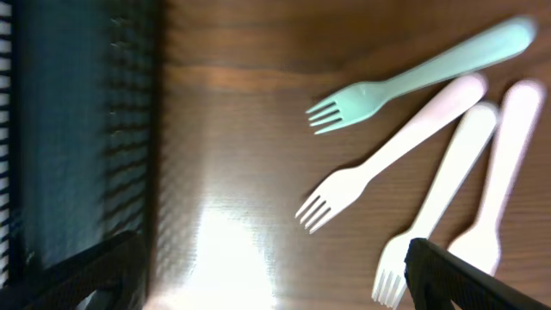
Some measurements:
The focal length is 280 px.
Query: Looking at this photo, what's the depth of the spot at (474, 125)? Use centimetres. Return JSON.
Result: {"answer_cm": 19.5}
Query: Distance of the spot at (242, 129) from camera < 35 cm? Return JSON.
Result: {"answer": true}
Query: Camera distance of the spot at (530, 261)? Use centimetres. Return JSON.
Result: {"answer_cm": 20.6}
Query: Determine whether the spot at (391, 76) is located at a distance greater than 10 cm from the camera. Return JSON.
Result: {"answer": true}
